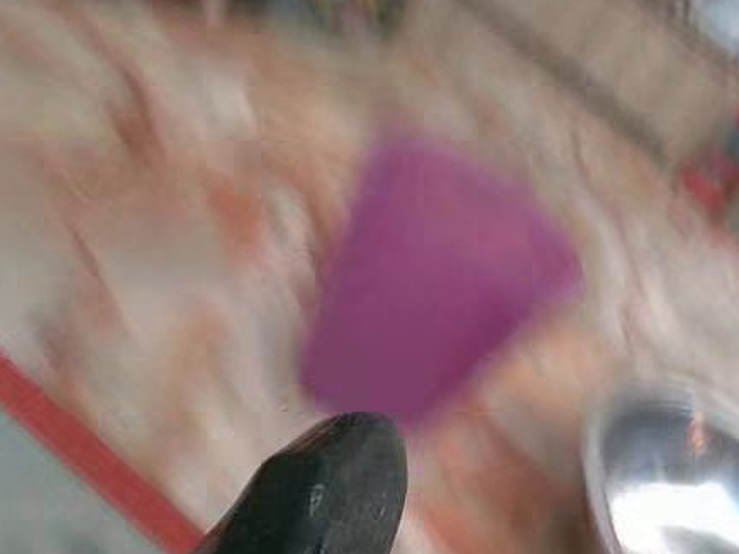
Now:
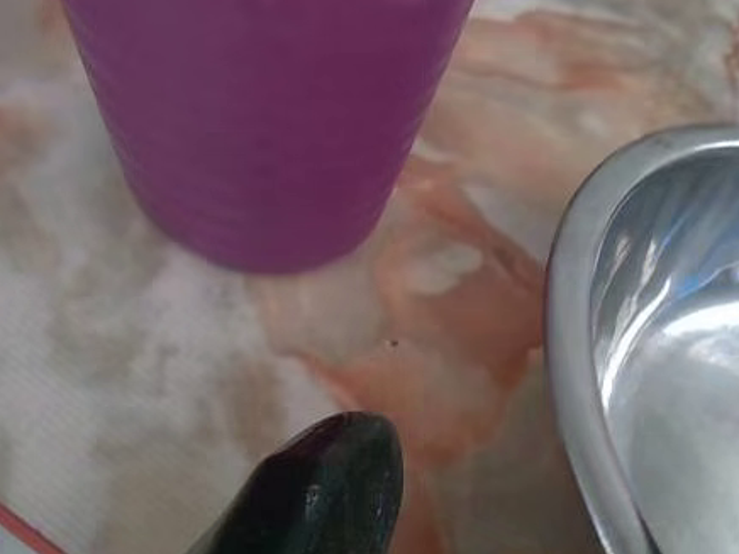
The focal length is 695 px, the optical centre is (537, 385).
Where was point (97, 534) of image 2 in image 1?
out of view
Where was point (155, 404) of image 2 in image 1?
hidden
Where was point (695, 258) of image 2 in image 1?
[635, 458]
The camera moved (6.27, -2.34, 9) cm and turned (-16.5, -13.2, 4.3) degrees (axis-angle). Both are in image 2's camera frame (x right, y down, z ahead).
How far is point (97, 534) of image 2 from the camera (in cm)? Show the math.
Same point in image 1: out of view, so can't triangulate
Depth ≈ 11.5 cm
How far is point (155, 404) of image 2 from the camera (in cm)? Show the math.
Same point in image 1: hidden, so can't triangulate
Depth ≈ 13.0 cm
